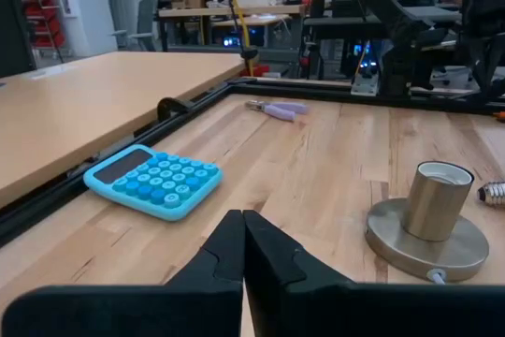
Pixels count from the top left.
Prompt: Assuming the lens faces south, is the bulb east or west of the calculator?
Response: west

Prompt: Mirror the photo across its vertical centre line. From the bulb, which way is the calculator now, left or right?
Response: right

